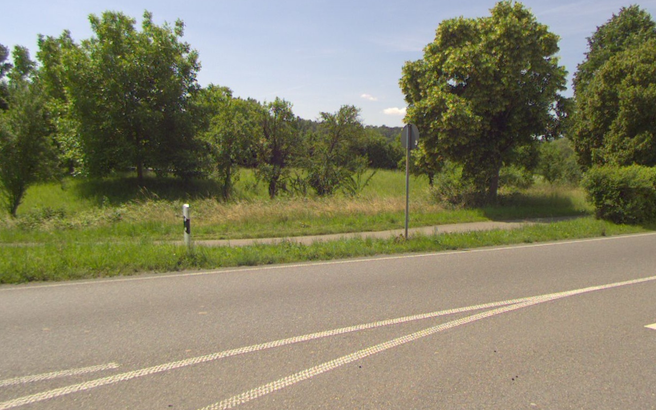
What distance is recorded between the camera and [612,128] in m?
34.0

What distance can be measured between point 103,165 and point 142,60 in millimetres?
5405

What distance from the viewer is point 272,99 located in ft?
81.6

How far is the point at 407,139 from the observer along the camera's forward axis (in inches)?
478

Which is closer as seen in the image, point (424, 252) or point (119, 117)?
point (424, 252)

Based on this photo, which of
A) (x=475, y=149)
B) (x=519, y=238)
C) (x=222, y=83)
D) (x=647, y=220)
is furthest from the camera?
(x=222, y=83)

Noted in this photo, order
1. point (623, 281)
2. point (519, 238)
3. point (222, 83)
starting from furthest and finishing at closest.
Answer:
point (222, 83), point (519, 238), point (623, 281)

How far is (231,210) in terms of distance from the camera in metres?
16.3

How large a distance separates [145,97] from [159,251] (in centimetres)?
1915

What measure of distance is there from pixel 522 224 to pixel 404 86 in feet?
35.5

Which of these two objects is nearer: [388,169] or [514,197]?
[514,197]

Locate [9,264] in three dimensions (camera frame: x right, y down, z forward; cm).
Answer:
(-463, 83, 755)

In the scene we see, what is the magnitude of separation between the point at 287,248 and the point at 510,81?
15.2 metres

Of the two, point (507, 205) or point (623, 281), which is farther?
point (507, 205)

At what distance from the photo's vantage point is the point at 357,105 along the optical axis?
28.5 meters

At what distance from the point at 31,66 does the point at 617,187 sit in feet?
103

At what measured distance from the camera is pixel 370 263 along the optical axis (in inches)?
352

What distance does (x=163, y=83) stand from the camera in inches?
984

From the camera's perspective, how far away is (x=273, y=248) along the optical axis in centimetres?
1009

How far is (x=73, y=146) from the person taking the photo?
95.5 feet

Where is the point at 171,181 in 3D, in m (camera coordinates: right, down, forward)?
(-8.25, -1.18, 27.43)

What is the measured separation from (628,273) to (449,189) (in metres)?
18.4

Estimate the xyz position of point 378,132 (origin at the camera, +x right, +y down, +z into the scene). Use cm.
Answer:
(505, -701, 5252)
